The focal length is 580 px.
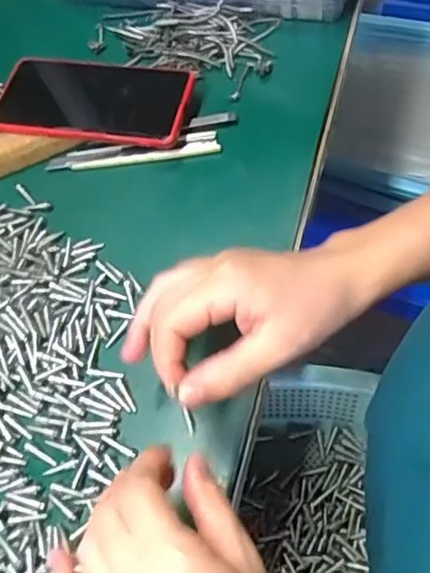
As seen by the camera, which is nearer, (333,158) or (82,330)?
(82,330)

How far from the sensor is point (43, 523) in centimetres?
36.9

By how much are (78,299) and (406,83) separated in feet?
1.95

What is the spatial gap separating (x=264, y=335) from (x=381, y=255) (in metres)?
0.09

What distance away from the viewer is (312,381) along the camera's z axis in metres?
0.46

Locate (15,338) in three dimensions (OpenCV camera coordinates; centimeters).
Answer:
(-13.6, 3.4, 41.0)

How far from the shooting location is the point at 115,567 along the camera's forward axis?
0.900ft

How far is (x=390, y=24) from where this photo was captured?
83.6 cm

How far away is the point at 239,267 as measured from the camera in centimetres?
30.7

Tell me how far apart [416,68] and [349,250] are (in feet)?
1.91

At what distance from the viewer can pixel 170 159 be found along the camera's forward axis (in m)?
0.47

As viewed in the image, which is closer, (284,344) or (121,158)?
(284,344)

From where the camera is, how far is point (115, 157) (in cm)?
46.9

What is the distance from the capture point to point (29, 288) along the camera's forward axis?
1.389 ft

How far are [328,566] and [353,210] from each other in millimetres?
521

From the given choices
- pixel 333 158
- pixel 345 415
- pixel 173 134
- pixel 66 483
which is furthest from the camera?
pixel 333 158

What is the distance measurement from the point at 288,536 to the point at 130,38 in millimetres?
441

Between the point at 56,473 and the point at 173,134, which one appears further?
the point at 173,134

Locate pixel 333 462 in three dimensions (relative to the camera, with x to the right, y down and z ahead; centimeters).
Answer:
(9.8, 14.2, 49.2)

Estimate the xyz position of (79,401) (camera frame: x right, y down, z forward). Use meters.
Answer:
(-0.088, 0.073, 0.394)

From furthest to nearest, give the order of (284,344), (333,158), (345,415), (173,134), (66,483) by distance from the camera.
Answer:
(333,158), (345,415), (173,134), (66,483), (284,344)

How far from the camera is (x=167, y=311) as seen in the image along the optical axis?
31.4 centimetres

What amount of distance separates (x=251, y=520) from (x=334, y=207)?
1.636ft
